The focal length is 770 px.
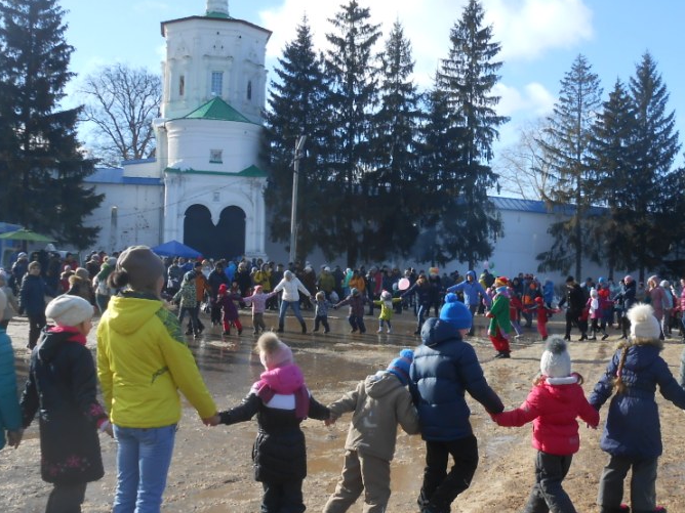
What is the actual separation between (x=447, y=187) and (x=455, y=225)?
2.02 metres

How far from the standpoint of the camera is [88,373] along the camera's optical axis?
4.68 meters

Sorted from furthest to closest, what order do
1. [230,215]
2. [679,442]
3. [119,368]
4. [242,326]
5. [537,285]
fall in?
1. [230,215]
2. [537,285]
3. [242,326]
4. [679,442]
5. [119,368]

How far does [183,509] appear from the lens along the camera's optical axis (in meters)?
5.97

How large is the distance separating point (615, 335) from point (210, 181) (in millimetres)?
22263

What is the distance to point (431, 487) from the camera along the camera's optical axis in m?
5.24

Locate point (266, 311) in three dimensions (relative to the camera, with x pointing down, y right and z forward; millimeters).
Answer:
(1781, -2446, 24865)

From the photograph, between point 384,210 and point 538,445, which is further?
point 384,210

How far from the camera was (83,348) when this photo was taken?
190 inches

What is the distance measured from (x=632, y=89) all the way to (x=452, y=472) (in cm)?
4675

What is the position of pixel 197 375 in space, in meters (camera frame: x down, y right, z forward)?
(0.67, -0.81, 4.35)

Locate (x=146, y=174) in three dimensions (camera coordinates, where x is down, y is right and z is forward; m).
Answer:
(-4.45, -10.62, 42.10)

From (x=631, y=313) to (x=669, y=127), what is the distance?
148ft

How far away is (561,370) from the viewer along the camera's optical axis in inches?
201

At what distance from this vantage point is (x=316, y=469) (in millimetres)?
7121

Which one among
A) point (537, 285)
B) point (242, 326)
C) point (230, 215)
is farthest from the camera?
point (230, 215)

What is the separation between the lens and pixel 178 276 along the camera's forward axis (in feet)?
74.8

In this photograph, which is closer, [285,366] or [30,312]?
[285,366]

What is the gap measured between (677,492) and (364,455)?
2.77 metres

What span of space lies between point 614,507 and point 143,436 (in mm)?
3276

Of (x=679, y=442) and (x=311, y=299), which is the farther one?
(x=311, y=299)

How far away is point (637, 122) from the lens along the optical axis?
44412 mm

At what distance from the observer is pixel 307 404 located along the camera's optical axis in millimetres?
4878
